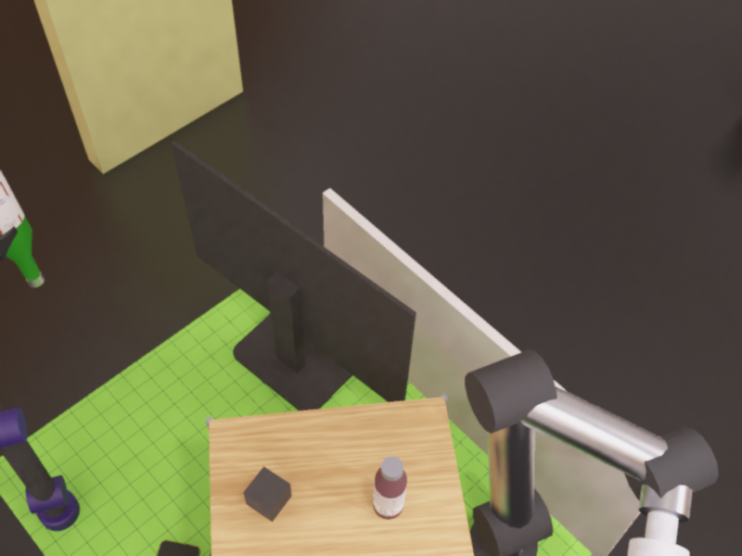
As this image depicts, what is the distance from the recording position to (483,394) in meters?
1.242

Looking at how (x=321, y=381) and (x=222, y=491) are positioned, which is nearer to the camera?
(x=222, y=491)

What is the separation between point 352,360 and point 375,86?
2.076m

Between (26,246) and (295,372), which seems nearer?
(26,246)

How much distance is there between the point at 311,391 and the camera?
5.676ft

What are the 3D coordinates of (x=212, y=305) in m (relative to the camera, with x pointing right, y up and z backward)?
(-0.508, -0.088, -2.877)

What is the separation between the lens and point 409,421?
1.389m

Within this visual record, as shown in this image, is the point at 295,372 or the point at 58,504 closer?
the point at 58,504

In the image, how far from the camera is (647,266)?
3.009 meters

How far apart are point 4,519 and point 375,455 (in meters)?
1.552

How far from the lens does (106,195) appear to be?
3.126 m

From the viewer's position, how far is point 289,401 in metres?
1.718

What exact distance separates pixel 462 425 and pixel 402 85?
5.935ft

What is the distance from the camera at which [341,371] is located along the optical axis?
5.765ft

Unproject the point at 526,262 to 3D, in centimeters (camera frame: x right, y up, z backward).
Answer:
(52.2, 5.1, -300.5)

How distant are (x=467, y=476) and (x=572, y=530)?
0.397 metres

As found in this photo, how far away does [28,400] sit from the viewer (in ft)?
8.752
